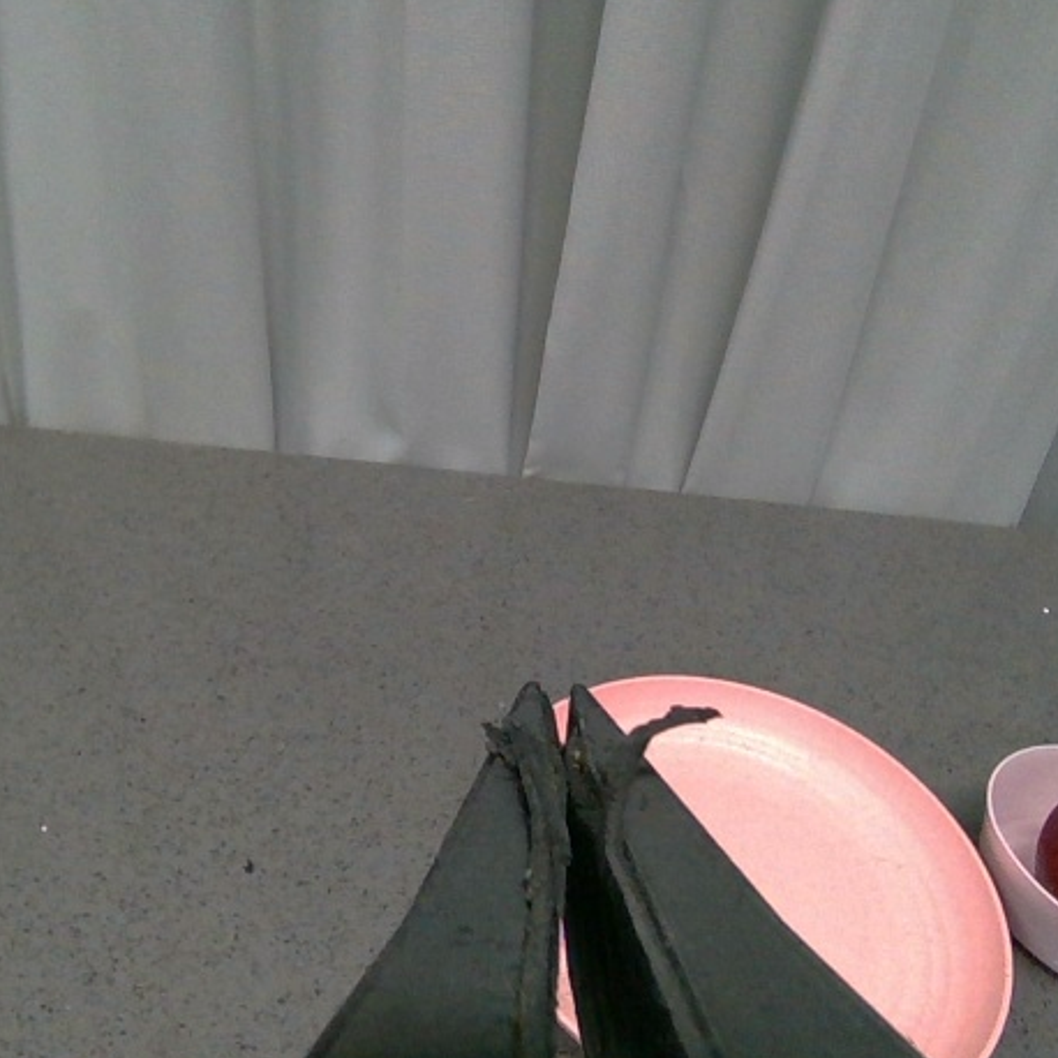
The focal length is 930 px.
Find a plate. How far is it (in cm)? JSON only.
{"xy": [851, 846], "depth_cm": 43.7}
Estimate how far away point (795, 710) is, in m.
0.480
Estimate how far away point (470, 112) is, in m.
0.578
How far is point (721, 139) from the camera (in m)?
0.586
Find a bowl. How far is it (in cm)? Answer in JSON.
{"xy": [1036, 777], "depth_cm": 44.4}
